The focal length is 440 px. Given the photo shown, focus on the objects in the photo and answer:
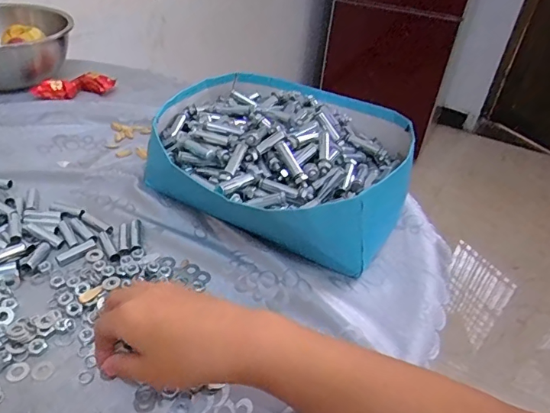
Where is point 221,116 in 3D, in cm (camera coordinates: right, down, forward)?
(-6.7, -11.1, 54.3)

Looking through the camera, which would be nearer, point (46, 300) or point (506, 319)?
point (46, 300)

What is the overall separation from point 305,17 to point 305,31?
6.0 cm

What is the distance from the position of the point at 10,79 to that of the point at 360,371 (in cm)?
70.1

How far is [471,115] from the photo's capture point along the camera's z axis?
2.499 m

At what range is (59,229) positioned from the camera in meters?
0.449

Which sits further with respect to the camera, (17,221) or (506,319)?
(506,319)

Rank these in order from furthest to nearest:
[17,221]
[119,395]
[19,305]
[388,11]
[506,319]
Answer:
[388,11] → [506,319] → [17,221] → [19,305] → [119,395]

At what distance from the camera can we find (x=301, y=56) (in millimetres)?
1968

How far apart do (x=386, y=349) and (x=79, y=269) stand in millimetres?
292

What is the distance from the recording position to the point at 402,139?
561mm

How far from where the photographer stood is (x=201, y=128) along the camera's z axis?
474mm

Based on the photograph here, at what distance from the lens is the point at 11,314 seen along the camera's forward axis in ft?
1.215

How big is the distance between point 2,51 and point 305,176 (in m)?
0.551

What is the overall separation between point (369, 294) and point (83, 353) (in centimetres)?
26.3

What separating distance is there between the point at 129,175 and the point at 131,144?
90 millimetres

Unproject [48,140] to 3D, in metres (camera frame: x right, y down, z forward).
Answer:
(-0.318, -0.093, 0.605)

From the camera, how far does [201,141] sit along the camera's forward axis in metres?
0.461

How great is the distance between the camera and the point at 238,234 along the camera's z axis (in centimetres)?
47.2

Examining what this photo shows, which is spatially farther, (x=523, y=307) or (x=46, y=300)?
(x=523, y=307)

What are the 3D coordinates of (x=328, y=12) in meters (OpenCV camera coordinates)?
(0.227, -0.835, 1.914)

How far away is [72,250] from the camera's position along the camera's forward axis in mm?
435

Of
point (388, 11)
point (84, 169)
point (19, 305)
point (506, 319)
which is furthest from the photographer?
point (388, 11)
